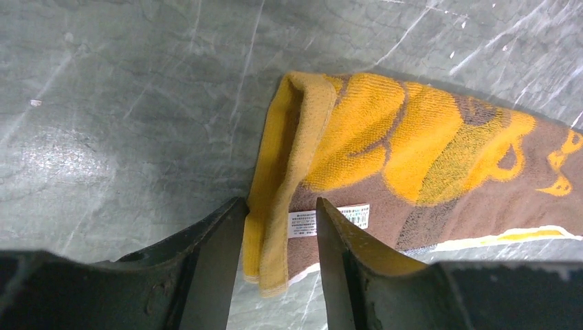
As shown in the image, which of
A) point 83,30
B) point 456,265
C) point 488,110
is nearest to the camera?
point 456,265

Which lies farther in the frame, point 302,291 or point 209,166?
point 302,291

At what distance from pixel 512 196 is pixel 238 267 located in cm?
24.1

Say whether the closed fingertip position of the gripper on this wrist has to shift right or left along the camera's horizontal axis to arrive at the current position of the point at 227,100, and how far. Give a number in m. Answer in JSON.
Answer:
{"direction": "left", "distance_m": 0.021}

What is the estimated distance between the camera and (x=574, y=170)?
285mm

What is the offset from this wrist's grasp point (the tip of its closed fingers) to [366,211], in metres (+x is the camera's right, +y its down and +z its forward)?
(0.054, 0.011, 0.040)

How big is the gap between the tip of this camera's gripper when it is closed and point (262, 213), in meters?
0.01

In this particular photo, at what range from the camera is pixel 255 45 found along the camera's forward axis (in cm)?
12.1

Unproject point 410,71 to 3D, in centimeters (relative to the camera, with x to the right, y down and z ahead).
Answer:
(6.5, -5.2, 16.1)

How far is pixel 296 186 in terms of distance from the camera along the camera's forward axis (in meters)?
0.15

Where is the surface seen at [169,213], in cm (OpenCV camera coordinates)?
(-5.7, 2.2, 13.9)

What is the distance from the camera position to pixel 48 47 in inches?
3.71

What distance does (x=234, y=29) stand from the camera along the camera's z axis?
115 millimetres

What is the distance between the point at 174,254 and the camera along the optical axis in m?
0.08

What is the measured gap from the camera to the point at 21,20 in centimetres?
8.9

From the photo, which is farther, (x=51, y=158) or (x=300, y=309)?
(x=300, y=309)

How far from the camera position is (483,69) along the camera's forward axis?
0.609ft

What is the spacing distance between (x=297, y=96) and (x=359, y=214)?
0.09m

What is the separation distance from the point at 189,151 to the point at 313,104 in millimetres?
58

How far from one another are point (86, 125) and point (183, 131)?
35 millimetres

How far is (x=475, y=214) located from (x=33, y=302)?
0.28 metres

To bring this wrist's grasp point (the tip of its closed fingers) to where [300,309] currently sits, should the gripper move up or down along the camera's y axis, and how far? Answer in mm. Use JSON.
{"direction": "down", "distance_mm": 88}

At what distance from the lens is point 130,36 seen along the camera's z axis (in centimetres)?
10.2

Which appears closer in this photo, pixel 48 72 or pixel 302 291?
pixel 48 72

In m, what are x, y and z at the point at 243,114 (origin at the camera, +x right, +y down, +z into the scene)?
(-0.021, -0.023, 0.132)

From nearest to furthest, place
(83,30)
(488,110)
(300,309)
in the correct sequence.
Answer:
(83,30), (488,110), (300,309)

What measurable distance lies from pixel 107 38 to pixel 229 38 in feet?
0.14
